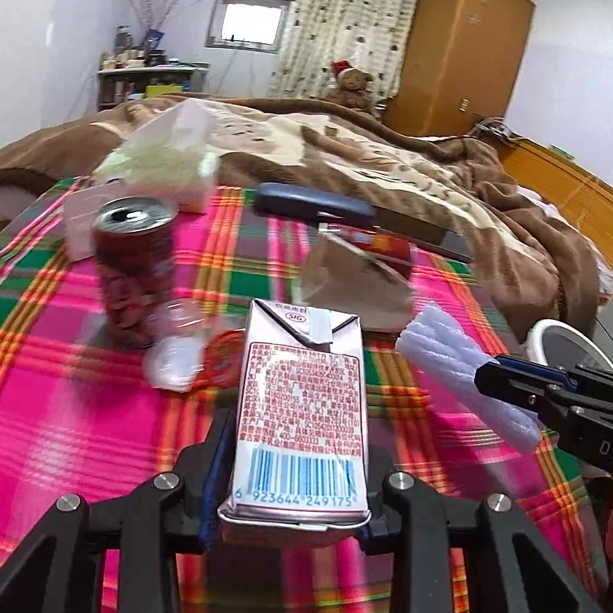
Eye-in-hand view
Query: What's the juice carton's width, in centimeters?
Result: 3.4 cm or so.
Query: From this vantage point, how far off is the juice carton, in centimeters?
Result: It's roughly 8.5 cm from the lens.
